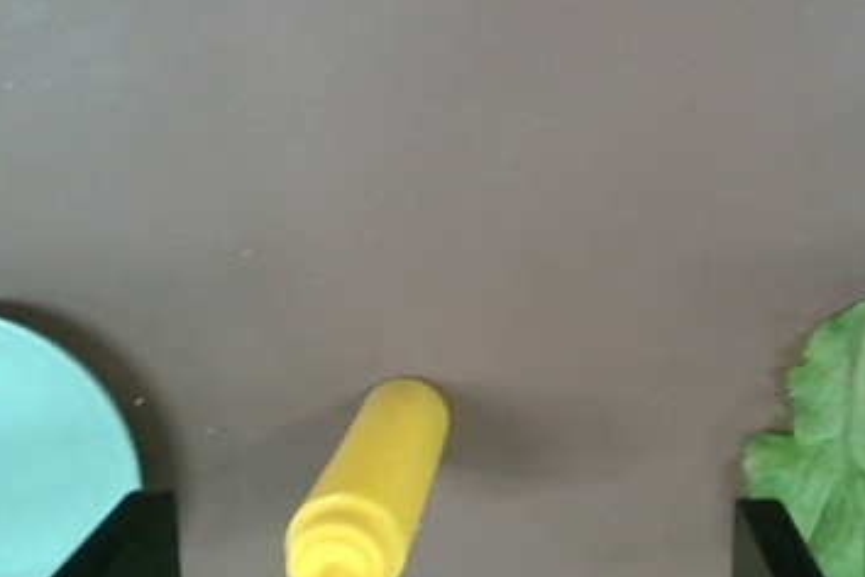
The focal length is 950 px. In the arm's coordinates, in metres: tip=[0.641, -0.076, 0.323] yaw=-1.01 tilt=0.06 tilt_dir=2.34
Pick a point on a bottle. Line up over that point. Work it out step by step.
Bottle: at (355, 524)
Spot straight below the gripper: (540, 209)
Gap right in the picture ≈ -0.067 m
Gap up in the picture ≈ -0.099 m
Picture right, in the arm's axes = (cos(yaw), sin(yaw)) = (cos(-1.01), sin(-1.01)) = (0.532, -0.847)
Picture up, in the arm's axes = (-sin(yaw), cos(yaw)) = (0.847, 0.532)
Move = gap right · picture right + gap up · picture up = -0.067 · (0.532, -0.847) + (-0.099) · (0.847, 0.532) = (-0.119, 0.004) m
New position = tip + move = (0.641, -0.076) + (-0.119, 0.004) = (0.522, -0.072) m
Distance to move = √((-0.119)² + 0.004²) = 0.119 m
Lined up to begin with (within 0.02 m)? 0.119 ≥ 0.02, so no
